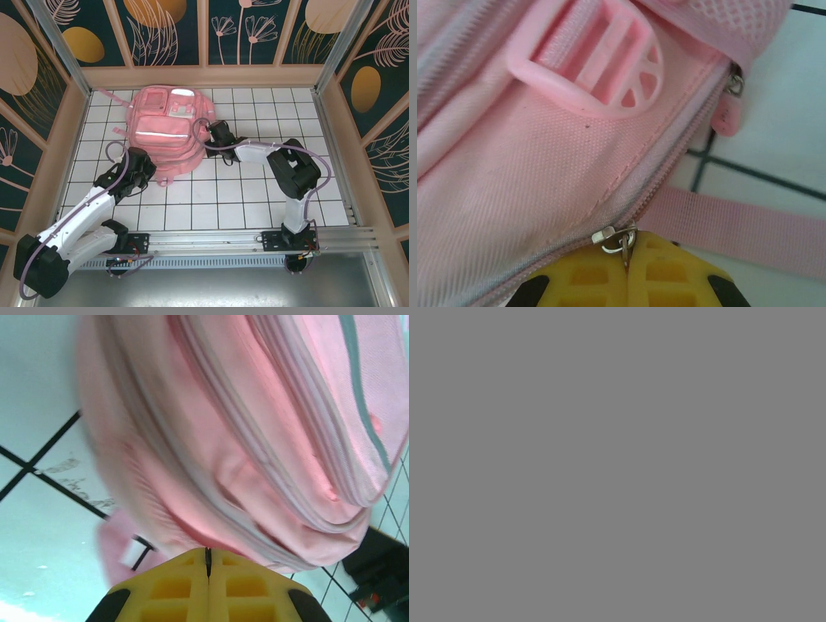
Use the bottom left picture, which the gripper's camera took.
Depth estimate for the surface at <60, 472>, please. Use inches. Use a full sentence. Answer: The surface at <60, 472> lies at roughly 6.0 inches from the camera.
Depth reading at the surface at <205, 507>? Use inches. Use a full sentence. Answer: The range from the camera to the surface at <205, 507> is 6.3 inches.
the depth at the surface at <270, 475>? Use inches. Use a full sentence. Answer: The distance between the lens and the surface at <270, 475> is 6.0 inches.
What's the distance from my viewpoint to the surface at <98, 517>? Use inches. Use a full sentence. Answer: Relative to the camera, the surface at <98, 517> sits at a depth of 6.6 inches.
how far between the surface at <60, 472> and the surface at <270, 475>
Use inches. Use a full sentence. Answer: The actual distance between the surface at <60, 472> and the surface at <270, 475> is close to 5.0 inches.
